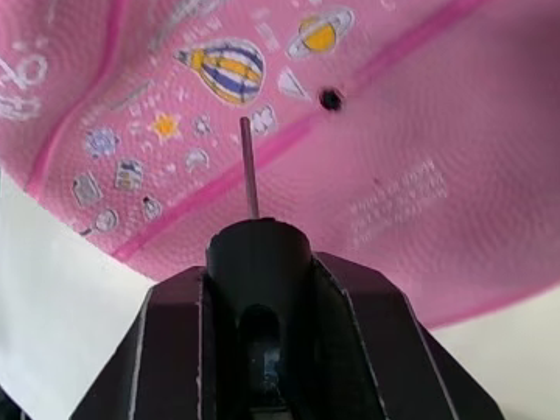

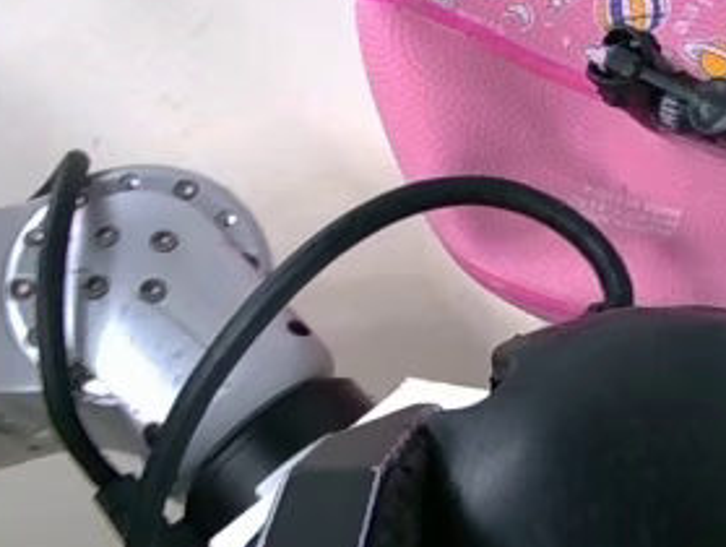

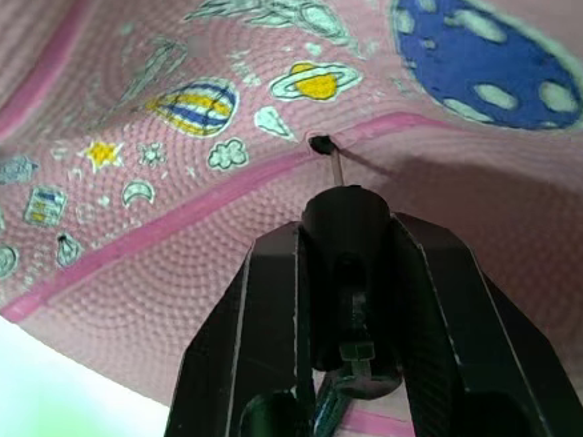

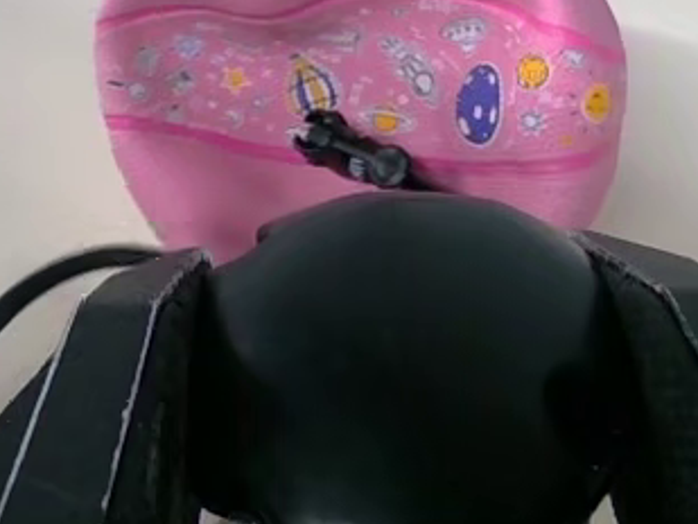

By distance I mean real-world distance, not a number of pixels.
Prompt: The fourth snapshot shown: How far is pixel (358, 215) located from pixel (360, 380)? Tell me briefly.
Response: About 2.1 centimetres.

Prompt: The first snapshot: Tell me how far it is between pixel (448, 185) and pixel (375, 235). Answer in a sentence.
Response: The distance is about 2.2 centimetres.

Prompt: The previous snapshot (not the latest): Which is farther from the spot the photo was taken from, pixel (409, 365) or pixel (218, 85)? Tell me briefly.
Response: Looks like pixel (218, 85).

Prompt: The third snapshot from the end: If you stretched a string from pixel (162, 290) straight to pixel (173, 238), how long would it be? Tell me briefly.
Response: Approximately 1.3 centimetres.

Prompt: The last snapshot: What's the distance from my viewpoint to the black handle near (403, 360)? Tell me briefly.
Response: Roughly 7.6 centimetres from the viewpoint.

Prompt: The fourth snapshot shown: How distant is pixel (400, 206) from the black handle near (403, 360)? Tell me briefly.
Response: Just about 2.1 centimetres.

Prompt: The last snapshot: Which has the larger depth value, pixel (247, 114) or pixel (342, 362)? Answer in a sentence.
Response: Pixel (247, 114) is more distant.

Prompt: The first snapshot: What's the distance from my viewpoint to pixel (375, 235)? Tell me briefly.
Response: Depth: 15.1 centimetres.

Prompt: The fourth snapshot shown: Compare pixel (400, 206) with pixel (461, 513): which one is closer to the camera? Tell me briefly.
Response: Pixel (461, 513), by the look of it.

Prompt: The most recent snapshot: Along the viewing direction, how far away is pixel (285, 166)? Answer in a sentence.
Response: The depth is 29.3 centimetres.

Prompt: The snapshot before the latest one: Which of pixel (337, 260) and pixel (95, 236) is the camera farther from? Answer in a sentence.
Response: Pixel (95, 236) is the farther one.

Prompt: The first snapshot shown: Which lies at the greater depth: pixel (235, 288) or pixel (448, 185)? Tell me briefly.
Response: Pixel (448, 185).

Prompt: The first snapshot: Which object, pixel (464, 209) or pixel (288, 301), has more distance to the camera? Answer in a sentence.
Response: Pixel (464, 209) lies farther out.

